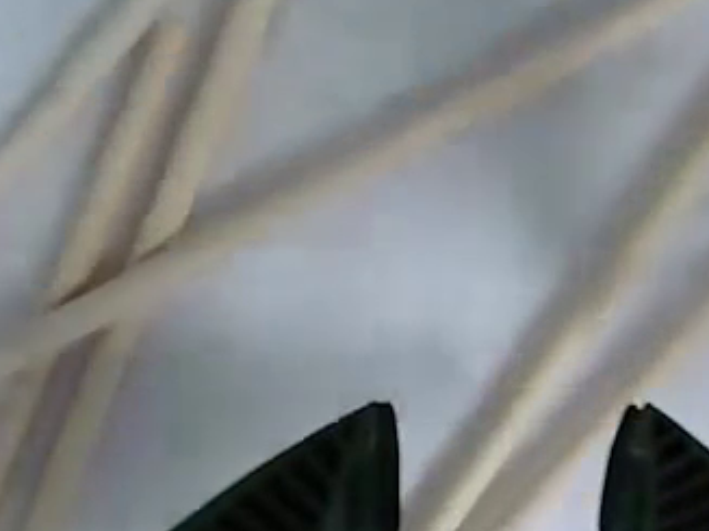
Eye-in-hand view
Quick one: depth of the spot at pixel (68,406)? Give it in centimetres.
16.5 cm
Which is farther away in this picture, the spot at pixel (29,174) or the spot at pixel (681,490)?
the spot at pixel (29,174)
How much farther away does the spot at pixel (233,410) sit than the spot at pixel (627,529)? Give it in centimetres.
4.8 cm
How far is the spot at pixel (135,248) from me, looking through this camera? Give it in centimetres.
15.9 cm
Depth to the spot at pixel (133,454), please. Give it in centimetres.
16.5 cm
